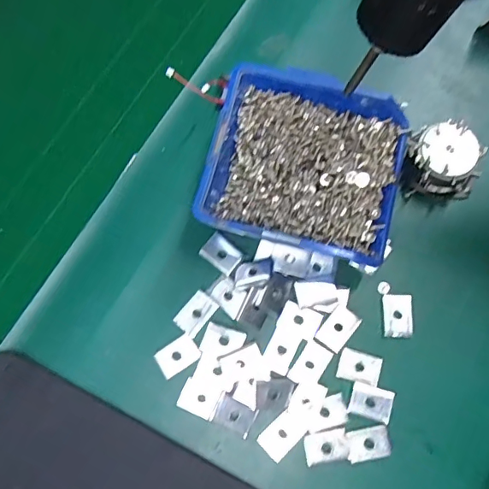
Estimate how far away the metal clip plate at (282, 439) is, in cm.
31.6
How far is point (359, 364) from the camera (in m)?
0.324
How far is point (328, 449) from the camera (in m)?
0.313
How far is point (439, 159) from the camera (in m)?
0.335
